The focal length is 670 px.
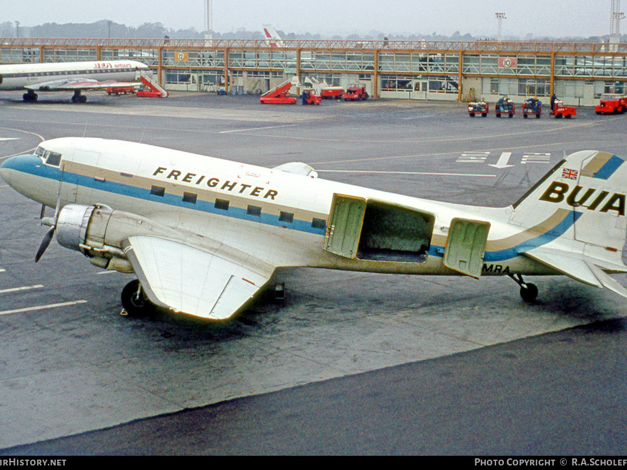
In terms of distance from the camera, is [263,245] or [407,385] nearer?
[407,385]

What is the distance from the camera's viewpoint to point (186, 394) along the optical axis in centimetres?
1586

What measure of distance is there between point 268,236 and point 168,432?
9128 millimetres

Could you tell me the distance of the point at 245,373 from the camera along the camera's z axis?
1702 centimetres

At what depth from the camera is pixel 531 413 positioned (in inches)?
592

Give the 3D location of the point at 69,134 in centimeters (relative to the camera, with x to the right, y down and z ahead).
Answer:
(-2312, -955, 6344)

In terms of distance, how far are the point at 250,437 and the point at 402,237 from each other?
11.3m

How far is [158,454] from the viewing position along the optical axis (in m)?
13.4

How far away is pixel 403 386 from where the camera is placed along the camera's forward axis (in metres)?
16.3

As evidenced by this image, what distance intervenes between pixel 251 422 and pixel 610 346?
414 inches

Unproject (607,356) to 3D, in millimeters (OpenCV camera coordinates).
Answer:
(7960, 3284, 17931)

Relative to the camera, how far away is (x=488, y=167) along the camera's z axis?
48865 mm

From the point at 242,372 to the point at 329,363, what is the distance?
2324 mm

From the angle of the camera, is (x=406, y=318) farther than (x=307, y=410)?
Yes

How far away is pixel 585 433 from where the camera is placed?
14165mm

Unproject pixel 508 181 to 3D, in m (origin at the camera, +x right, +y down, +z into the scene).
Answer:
(12.84, -3.53, 43.83)

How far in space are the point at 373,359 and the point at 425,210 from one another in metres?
6.11

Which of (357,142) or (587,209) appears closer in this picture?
(587,209)

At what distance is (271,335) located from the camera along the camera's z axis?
19592 millimetres

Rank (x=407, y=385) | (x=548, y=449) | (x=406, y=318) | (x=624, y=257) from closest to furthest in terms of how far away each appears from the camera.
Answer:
(x=548, y=449) → (x=407, y=385) → (x=406, y=318) → (x=624, y=257)

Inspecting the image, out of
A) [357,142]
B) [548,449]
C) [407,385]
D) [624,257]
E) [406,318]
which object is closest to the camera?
[548,449]

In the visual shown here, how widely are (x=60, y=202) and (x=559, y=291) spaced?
1787cm

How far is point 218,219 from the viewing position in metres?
22.3
